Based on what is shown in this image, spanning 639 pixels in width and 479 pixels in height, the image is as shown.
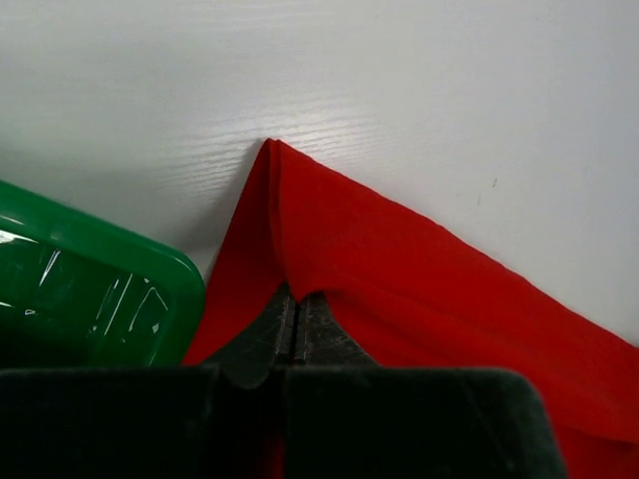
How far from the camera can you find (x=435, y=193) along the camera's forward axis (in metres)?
0.25

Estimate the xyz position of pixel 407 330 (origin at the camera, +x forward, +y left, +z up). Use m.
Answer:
(0.242, -0.052, -0.054)

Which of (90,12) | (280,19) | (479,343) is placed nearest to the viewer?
(90,12)

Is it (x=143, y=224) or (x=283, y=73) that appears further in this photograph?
(x=283, y=73)

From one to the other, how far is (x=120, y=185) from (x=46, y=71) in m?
0.05

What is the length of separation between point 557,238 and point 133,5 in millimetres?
324

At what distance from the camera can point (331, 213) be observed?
211mm

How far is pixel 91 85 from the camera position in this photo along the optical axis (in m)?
0.16

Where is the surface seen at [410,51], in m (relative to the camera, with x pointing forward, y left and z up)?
(0.229, -0.051, 0.105)

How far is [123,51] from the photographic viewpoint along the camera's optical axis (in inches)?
6.38

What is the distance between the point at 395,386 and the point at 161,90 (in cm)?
17.2

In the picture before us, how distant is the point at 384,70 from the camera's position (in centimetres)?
22.3

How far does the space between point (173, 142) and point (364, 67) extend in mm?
108

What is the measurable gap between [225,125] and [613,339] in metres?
0.41

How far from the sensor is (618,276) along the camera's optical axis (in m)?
0.38

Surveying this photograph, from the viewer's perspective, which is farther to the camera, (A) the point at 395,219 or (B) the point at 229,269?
(A) the point at 395,219

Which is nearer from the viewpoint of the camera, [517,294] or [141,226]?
[141,226]

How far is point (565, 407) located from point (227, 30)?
15.71 inches

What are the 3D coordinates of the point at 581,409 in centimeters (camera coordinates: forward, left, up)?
(37.0, -24.0, -15.6)

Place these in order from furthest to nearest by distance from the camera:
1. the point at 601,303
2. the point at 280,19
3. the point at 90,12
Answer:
the point at 601,303, the point at 280,19, the point at 90,12

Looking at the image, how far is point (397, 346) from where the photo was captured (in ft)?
0.81

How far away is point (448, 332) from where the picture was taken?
256 mm

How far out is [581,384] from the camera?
1.185ft
